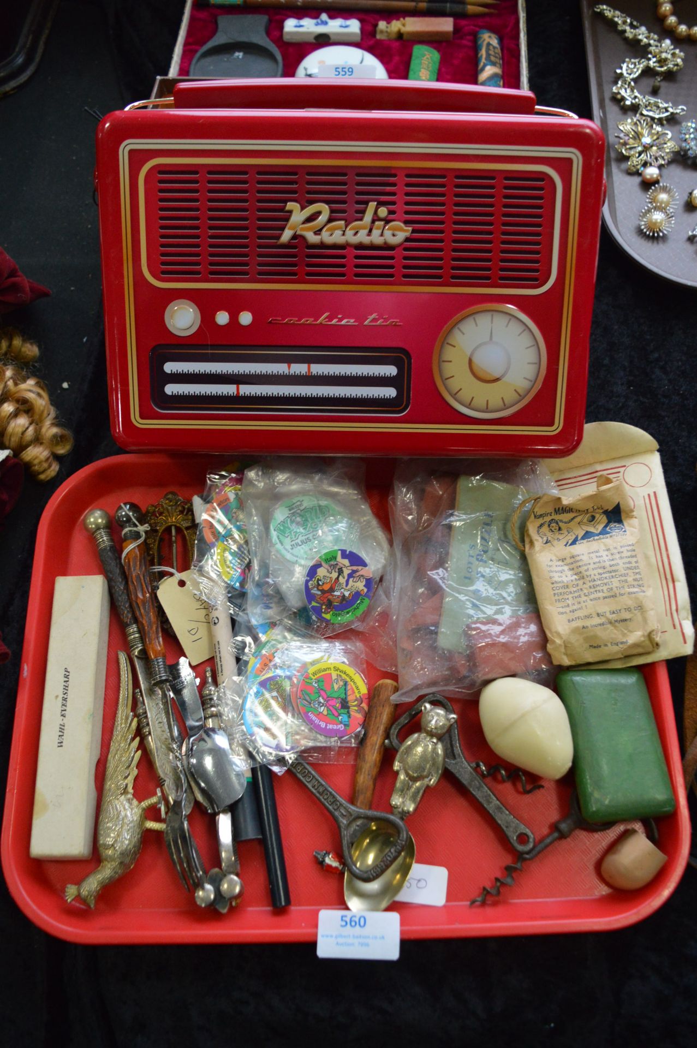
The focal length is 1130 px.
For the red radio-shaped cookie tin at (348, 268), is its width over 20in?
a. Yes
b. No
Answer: b. No
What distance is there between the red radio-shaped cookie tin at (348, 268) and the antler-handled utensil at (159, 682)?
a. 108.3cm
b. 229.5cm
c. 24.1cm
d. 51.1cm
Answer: c. 24.1cm
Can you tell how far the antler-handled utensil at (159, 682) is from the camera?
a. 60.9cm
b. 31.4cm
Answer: a. 60.9cm
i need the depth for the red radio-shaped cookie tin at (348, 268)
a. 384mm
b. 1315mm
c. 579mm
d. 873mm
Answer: c. 579mm
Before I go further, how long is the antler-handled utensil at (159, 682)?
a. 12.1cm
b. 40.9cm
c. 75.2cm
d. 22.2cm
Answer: d. 22.2cm
